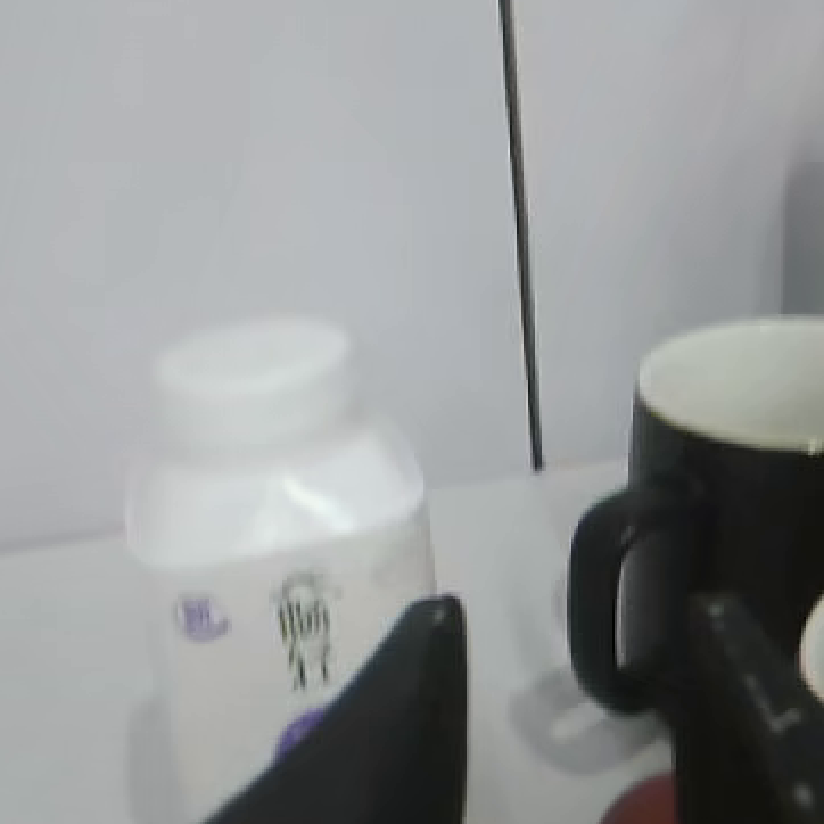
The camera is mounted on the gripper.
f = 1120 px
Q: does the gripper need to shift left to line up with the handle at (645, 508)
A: nope
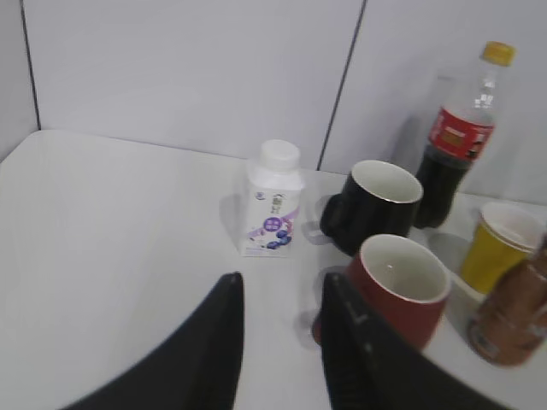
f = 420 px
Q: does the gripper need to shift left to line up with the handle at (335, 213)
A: nope
